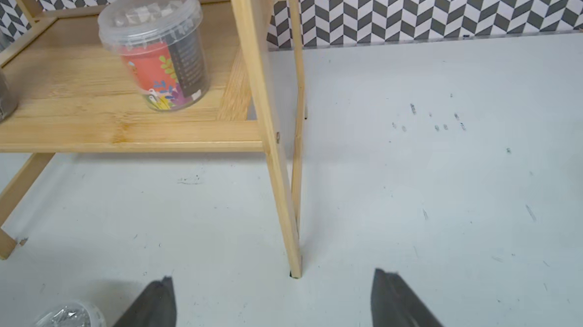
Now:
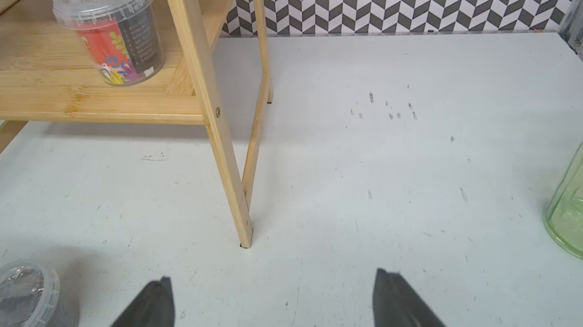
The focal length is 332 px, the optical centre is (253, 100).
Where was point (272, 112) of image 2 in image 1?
[309, 128]
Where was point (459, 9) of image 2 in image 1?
[496, 11]
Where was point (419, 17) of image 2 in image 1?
[453, 22]
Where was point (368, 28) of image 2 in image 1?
[399, 36]
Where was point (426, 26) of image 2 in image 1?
[461, 31]
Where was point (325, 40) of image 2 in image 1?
[355, 50]
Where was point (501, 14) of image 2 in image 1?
[543, 15]
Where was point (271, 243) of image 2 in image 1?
[325, 273]
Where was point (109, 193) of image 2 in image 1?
[146, 221]
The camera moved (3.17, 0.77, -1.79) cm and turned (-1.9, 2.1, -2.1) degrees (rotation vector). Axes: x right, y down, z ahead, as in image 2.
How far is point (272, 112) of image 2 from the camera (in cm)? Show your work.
Same point in image 1: (309, 128)
Lens distortion: small
Without the rotation = (309, 128) rotated by (1.9, -2.1, 2.1) degrees = (296, 119)
Parallax in x = 296 - 272 = 24 px
Pixels from centre = 296 - 253 = 43 px
Depth = (focal length · move right - pixels from centre · move ahead) / parallax = (332 · 3.17 - 43 · (-1.79)) / 24 = (1052.44 - (-76.97)) / 24 = 1129.41 / 24 = 47.1 cm
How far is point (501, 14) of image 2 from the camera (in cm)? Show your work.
Same point in image 1: (543, 15)
Lens distortion: small
Without the rotation = (543, 15) rotated by (1.9, -2.1, 2.1) degrees = (528, 16)
Parallax in x = 528 - 501 = 27 px
Pixels from centre = 528 - 253 = 275 px
Depth = (focal length · move right - pixels from centre · move ahead) / parallax = (332 · 3.17 - 275 · (-1.79)) / 27 = (1052.44 - (-492.25)) / 27 = 1544.69 / 27 = 57.2 cm
